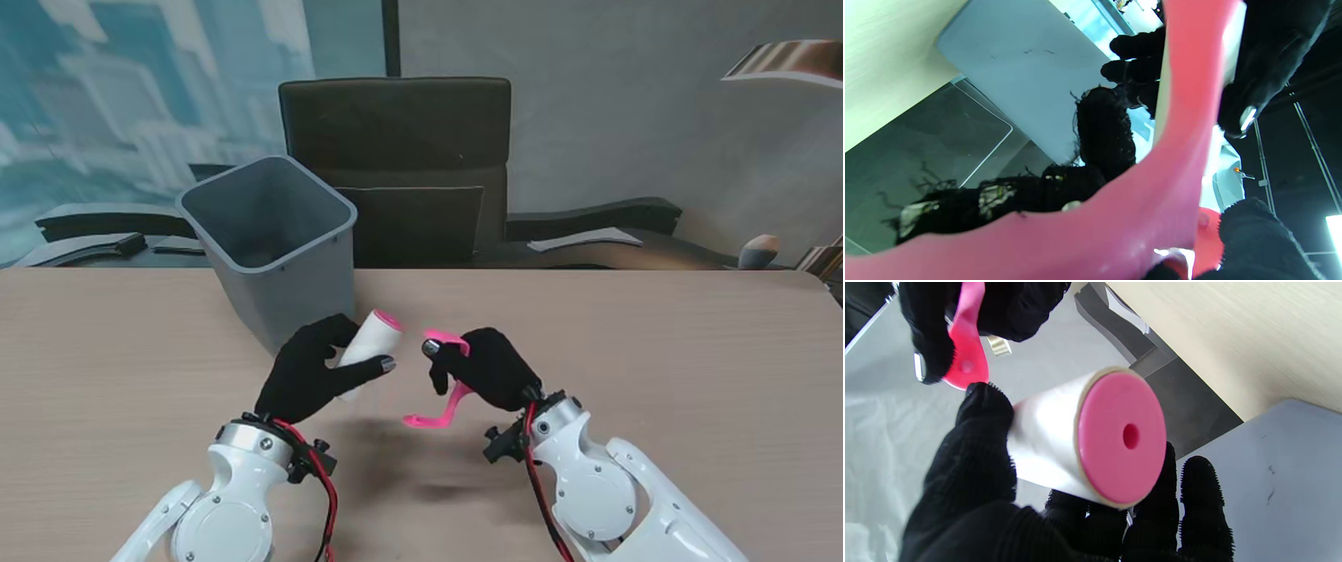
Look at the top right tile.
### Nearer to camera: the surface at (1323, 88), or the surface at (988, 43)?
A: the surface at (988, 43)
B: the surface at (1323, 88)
A

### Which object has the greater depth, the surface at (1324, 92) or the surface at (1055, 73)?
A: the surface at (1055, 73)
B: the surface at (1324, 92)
B

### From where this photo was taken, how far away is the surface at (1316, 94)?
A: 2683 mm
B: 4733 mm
A

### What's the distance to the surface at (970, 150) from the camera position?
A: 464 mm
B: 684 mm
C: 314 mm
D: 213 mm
A

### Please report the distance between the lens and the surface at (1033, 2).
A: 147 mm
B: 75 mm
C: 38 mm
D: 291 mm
D

